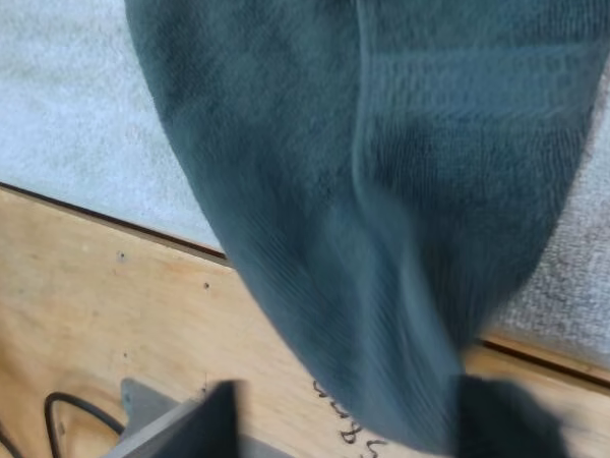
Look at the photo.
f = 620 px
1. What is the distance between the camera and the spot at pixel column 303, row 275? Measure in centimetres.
26.4
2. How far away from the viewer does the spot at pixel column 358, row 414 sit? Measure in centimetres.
30.1
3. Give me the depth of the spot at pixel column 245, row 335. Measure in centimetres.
35.0
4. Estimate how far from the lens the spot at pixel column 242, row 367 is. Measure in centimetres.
35.9
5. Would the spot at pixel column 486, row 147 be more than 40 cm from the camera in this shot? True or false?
False
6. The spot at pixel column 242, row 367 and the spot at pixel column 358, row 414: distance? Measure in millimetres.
86
